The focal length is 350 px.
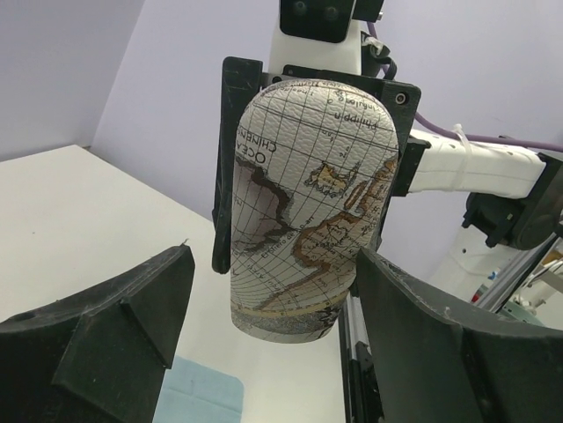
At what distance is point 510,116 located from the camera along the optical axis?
71.1cm

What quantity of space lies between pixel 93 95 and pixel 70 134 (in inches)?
3.98

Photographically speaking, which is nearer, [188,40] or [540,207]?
[540,207]

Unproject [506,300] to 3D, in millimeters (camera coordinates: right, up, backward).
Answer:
(510, -196, -786)

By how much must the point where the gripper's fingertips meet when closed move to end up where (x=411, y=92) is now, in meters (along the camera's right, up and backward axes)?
(0.075, 0.085, -0.043)

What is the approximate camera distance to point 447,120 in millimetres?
730

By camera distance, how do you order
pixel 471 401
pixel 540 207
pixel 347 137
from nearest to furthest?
pixel 471 401
pixel 347 137
pixel 540 207

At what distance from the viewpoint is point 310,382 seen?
21.43 inches

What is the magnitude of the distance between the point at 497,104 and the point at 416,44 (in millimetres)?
210

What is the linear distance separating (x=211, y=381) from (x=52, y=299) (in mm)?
228

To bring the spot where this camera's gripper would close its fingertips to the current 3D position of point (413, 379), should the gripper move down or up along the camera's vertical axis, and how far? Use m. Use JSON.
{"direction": "down", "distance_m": 0.024}

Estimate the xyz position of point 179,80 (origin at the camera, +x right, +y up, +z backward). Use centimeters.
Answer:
(-24.1, 30.4, -77.7)

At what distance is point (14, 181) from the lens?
1.872 ft

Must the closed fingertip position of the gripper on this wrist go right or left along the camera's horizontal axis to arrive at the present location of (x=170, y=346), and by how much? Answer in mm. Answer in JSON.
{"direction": "left", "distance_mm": 36}

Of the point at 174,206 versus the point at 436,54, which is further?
the point at 174,206

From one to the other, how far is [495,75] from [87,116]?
34.87 inches

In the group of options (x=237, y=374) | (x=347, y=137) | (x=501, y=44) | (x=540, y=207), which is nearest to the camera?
(x=347, y=137)

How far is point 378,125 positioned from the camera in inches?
4.57

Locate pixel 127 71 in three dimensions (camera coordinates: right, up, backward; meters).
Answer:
(-0.364, 0.329, -0.786)

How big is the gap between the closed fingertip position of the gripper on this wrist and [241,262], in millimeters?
16

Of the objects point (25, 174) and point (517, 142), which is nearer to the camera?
point (517, 142)

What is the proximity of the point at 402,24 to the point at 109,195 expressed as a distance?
67.4cm

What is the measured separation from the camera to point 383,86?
0.193m

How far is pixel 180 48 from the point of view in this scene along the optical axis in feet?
2.465

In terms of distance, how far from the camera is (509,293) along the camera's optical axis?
0.778 meters

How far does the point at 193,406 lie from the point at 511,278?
28.26 inches

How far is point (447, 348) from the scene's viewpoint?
0.215ft
